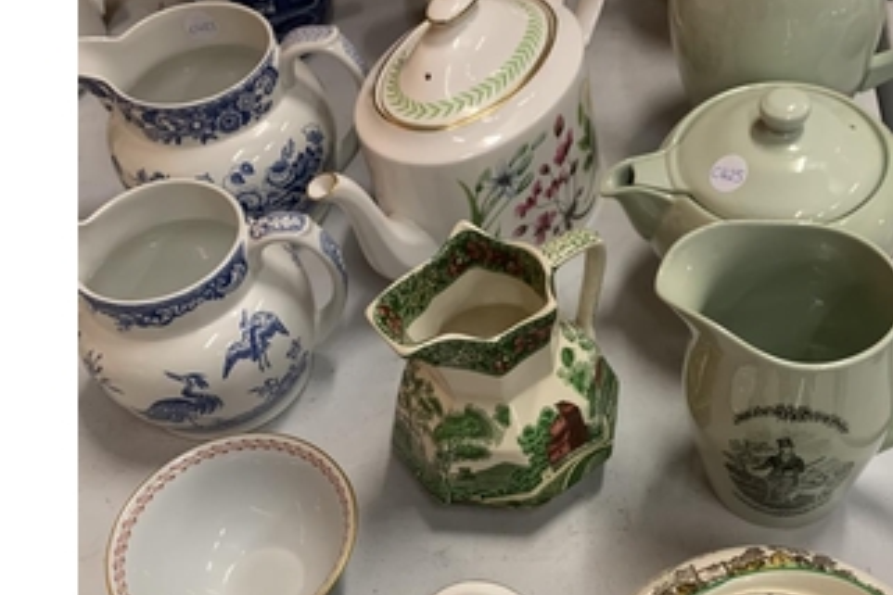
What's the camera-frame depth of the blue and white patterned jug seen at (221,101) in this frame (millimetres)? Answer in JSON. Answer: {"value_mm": 776}
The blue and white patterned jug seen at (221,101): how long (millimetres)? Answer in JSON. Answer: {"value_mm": 141}
